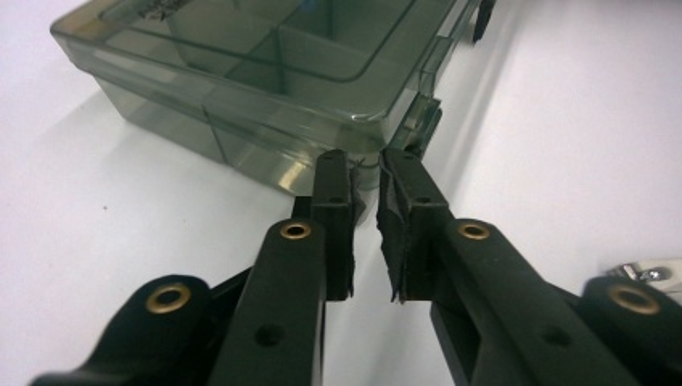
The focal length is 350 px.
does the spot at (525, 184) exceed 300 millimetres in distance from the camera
No.
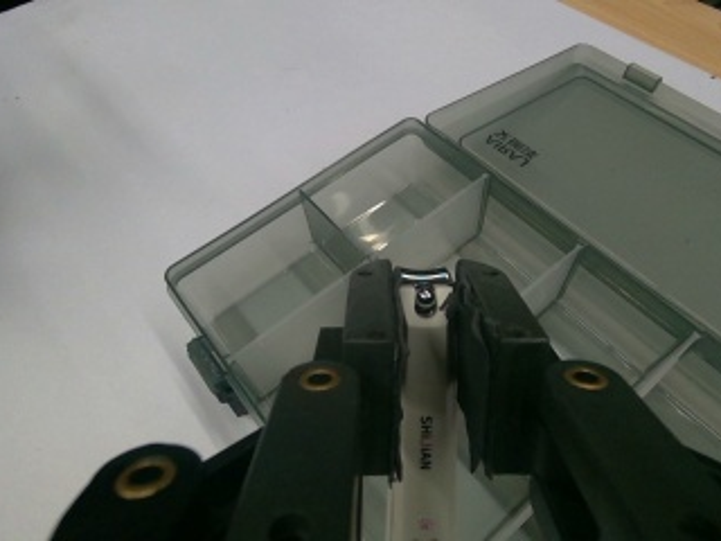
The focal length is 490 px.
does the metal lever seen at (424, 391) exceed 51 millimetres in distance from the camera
Yes.
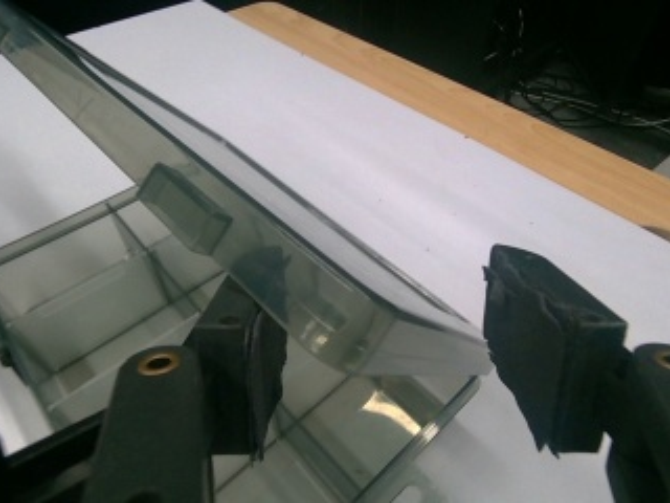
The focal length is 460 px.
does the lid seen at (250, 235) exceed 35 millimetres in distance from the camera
Yes.
